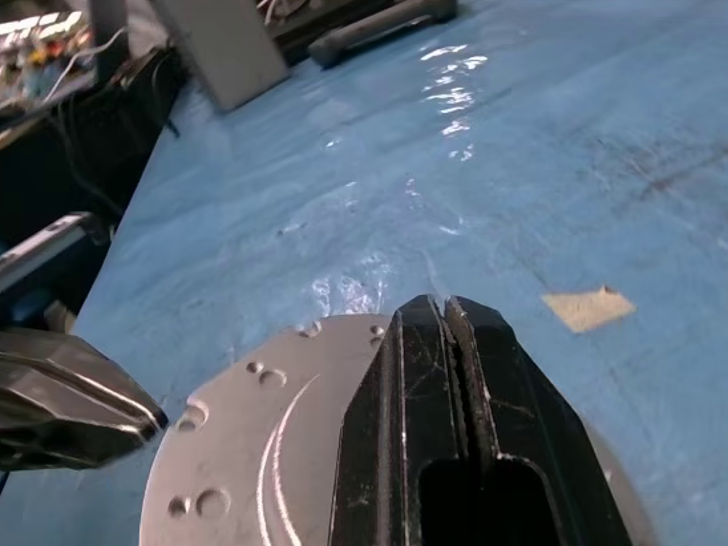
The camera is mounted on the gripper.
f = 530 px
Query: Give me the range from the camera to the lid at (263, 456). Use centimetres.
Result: The camera is 10.5 cm from the lid at (263, 456).
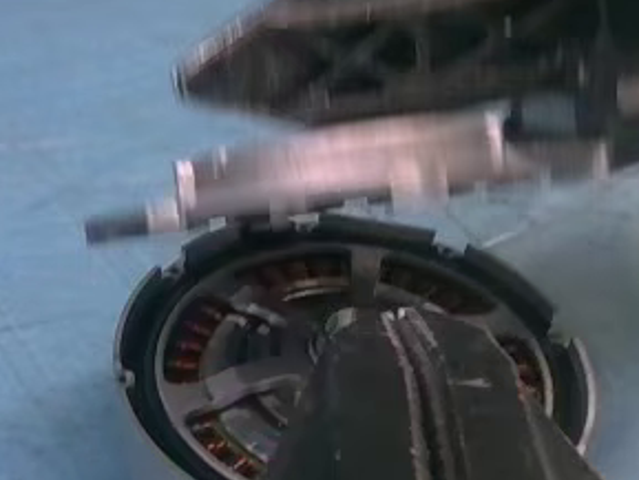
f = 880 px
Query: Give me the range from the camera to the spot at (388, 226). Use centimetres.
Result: The camera is 20.4 cm from the spot at (388, 226).
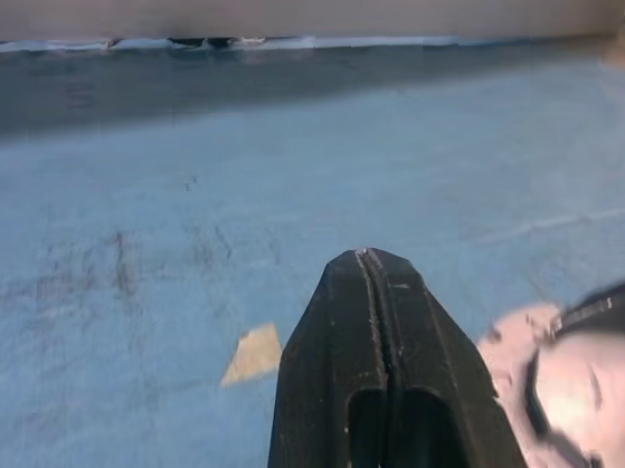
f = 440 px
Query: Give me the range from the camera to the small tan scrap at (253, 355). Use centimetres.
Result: The camera is 19.1 cm from the small tan scrap at (253, 355).
